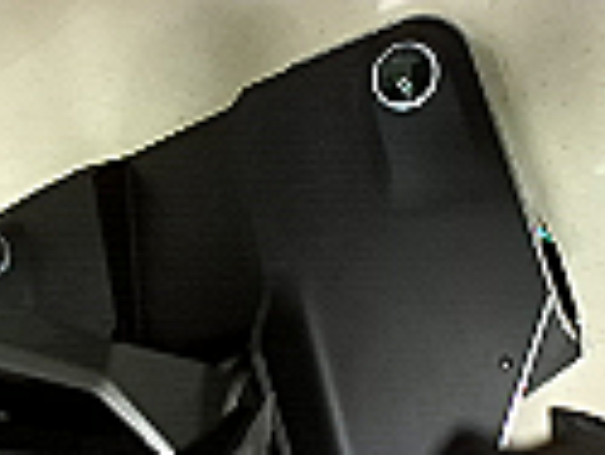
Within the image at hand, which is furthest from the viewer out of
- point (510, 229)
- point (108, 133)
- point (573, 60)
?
point (108, 133)

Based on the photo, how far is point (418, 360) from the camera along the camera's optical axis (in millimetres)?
329

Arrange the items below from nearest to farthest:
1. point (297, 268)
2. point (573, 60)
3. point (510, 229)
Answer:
point (510, 229) → point (297, 268) → point (573, 60)

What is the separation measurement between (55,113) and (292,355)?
809 mm

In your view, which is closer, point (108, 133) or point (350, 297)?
point (350, 297)

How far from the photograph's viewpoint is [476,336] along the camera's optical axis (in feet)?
1.021

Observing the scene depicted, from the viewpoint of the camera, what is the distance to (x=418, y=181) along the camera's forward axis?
335mm

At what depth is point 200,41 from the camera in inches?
30.10

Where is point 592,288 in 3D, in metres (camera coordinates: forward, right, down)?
(0.530, 0.373, 0.078)

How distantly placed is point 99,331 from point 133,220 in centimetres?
12.8

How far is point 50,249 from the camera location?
0.540m

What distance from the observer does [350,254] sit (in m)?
0.357

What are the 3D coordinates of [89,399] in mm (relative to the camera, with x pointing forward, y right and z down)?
(278, -128, 105)

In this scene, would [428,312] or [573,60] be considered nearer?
[428,312]

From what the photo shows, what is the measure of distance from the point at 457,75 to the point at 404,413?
0.863ft

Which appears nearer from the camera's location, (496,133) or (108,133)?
(496,133)

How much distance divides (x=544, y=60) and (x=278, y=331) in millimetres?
476

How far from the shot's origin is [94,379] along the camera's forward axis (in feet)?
0.901

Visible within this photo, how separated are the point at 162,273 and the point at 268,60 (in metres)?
0.399

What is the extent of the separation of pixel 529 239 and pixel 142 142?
719 millimetres

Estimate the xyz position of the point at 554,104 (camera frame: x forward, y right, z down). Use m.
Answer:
(0.533, 0.322, -0.159)

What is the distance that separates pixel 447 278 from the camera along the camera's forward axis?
32.3 centimetres

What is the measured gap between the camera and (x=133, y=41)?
2.706 ft
